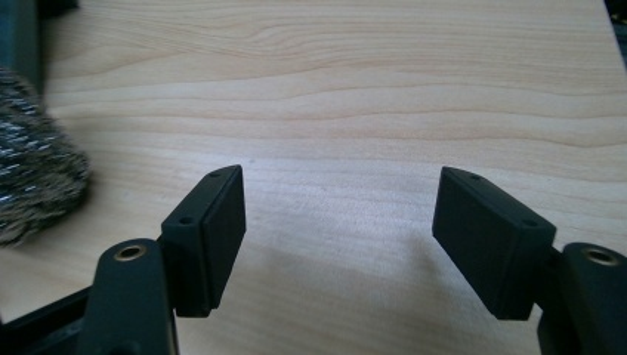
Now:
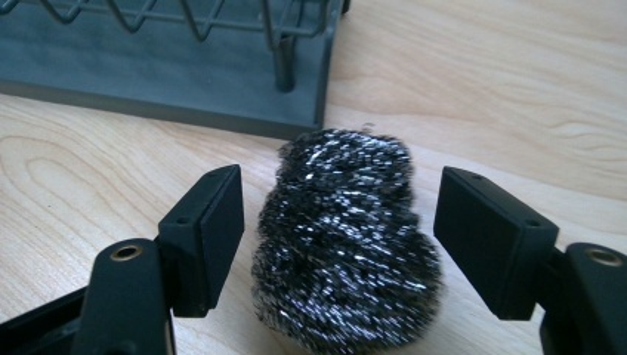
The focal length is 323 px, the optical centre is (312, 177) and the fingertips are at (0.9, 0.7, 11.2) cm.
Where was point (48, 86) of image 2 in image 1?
out of view
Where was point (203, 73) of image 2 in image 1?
out of view
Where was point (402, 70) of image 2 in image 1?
[126, 34]
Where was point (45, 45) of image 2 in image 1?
out of view
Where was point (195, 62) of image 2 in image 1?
out of view
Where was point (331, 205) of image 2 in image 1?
out of view
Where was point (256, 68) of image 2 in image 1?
out of view
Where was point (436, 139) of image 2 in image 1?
[149, 76]
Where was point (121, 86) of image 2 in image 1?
out of view
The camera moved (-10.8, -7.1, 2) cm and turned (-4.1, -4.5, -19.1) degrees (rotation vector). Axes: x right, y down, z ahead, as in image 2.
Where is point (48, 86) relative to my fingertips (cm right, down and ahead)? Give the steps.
Same point in image 1: out of view, so can't triangulate
Estimated depth: about 14.9 cm
Right of the camera: about -12.4 cm
Down from the camera: about -4.2 cm
Offset = (right, down, depth) - fingertips = (-12.4, -4.2, 14.9) - (0.9, 0.7, 11.2) = (-13.3, -4.9, 3.7) cm
Would the fingertips close on that exact spot? no
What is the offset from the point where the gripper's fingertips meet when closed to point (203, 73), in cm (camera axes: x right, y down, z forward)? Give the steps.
Same point in image 1: out of view, so can't triangulate
Estimated depth: about 14.4 cm
Right of the camera = (x - centre x) * depth / focal length = (203 - 312) * 14.4 / 323 = -4.9 cm
Down from the camera = (y - centre y) * depth / focal length = (73 - 177) * 14.4 / 323 = -4.6 cm
Offset = (right, down, depth) - fingertips = (-4.9, -4.6, 14.4) - (0.9, 0.7, 11.2) = (-5.8, -5.3, 3.2) cm
Would the fingertips close on that exact spot? no
